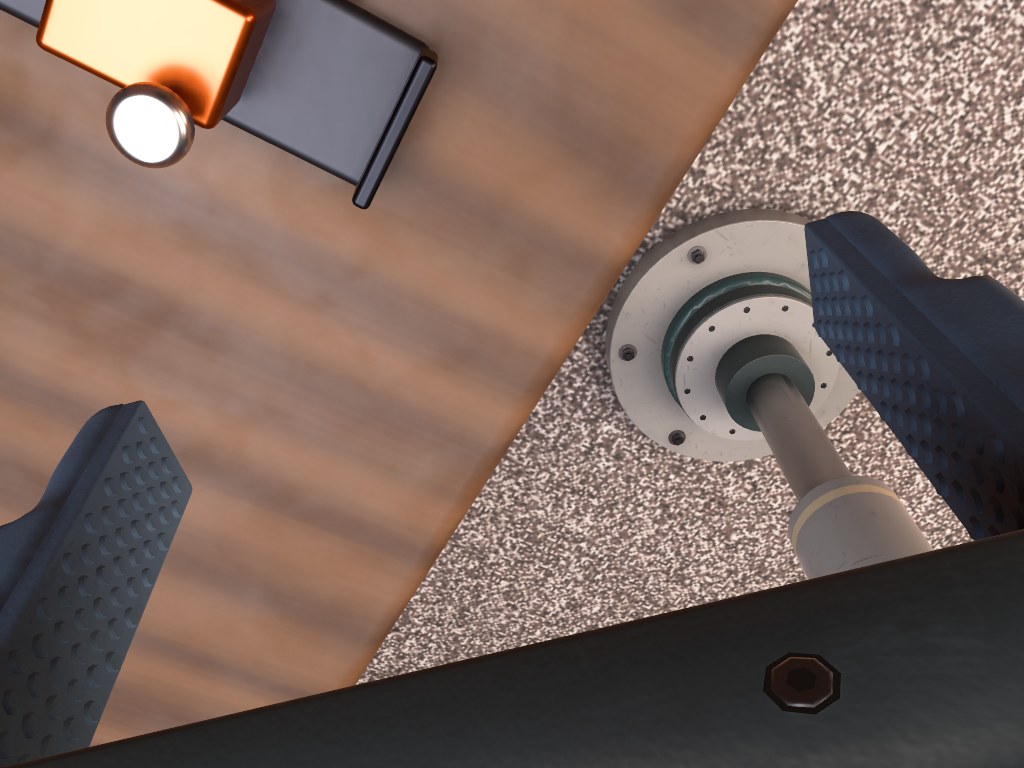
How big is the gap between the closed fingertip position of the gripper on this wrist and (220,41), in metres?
0.14

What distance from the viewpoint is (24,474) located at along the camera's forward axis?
1.187 feet

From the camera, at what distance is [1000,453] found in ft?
0.30

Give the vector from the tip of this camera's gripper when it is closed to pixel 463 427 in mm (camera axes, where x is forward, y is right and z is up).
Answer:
(207, -14, -21)

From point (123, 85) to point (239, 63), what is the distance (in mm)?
32

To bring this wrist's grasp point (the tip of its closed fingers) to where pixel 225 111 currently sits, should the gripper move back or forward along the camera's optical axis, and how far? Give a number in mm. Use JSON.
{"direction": "forward", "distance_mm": 109}

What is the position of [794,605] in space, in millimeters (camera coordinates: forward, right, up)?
(63, 20, -15)

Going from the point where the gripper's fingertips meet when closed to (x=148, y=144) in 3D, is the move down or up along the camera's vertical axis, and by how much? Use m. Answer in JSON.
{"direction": "up", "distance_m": 0.059}

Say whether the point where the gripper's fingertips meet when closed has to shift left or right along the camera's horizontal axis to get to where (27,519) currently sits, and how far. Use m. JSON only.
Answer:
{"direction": "left", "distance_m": 0.062}

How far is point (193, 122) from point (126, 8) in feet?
0.11

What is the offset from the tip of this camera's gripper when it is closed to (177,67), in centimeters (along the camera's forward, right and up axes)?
(9.3, -8.5, 8.2)

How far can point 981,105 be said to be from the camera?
1159mm

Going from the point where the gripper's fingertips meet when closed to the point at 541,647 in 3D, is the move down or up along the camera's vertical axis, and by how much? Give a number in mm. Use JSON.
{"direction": "down", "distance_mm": 23}

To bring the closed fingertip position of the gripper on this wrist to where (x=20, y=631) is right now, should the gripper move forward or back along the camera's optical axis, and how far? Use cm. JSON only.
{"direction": "back", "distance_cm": 4.5}

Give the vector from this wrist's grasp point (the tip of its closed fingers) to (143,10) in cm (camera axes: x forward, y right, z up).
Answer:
(8.6, -9.1, 9.5)

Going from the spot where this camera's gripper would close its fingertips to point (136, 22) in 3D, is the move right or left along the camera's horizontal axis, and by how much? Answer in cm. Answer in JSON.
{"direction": "left", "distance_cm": 9.4}

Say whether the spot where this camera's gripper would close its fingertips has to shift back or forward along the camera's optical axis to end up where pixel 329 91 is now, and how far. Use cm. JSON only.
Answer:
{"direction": "forward", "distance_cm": 13.4}

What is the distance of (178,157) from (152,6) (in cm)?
3.9

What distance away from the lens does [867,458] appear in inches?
56.20

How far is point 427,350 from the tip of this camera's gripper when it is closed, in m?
0.19
